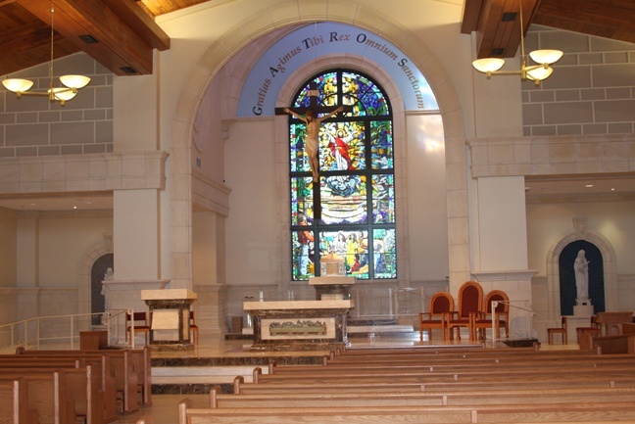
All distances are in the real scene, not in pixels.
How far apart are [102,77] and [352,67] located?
20.6ft

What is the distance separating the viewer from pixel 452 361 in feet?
20.2

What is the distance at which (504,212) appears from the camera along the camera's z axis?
42.3 ft

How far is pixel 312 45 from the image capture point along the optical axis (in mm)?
18375

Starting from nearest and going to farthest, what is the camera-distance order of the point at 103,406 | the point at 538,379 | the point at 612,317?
the point at 538,379, the point at 103,406, the point at 612,317

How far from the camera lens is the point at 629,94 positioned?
1314 cm

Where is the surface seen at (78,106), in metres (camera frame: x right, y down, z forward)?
(-3.94, -1.75, 13.98)

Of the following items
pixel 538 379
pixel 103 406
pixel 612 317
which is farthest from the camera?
pixel 612 317

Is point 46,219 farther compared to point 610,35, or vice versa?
point 46,219

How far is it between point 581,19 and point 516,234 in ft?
11.0

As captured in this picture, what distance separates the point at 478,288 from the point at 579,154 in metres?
2.73

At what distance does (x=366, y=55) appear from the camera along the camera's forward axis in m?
18.2

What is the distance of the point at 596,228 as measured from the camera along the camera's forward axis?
15930 millimetres

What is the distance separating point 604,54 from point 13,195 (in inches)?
385

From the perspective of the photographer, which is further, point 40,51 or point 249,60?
point 249,60

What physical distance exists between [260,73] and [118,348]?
862 centimetres

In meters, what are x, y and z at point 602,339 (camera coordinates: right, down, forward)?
(2.83, 1.26, 8.41)

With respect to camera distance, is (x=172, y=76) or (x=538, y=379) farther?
(x=172, y=76)

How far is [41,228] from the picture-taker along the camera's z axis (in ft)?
54.9

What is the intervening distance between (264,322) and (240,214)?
782 centimetres

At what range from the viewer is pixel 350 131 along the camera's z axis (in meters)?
18.5

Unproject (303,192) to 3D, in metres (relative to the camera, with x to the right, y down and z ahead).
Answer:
(-0.31, -0.43, 18.41)

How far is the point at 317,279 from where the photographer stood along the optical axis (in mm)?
12930
